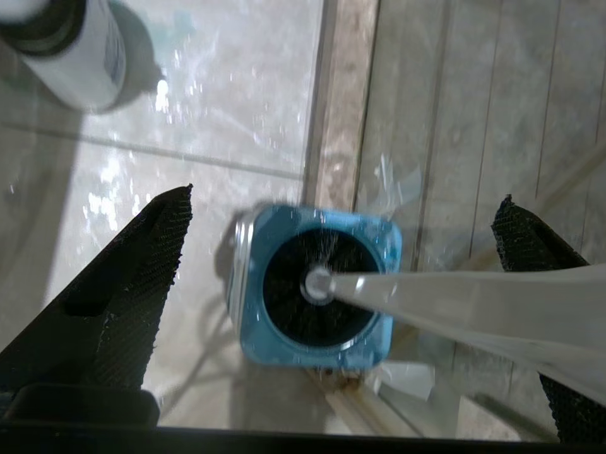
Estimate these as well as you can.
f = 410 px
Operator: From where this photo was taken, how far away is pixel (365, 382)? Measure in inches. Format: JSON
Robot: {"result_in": 13.0}
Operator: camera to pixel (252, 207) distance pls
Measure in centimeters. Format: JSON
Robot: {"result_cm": 41.8}
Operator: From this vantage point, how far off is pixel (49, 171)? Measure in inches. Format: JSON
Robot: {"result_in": 14.6}
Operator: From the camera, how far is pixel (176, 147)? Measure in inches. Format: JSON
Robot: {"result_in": 15.7}
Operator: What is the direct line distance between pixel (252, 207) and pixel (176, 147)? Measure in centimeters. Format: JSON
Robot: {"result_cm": 9.5}
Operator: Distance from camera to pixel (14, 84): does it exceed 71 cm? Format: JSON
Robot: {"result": false}
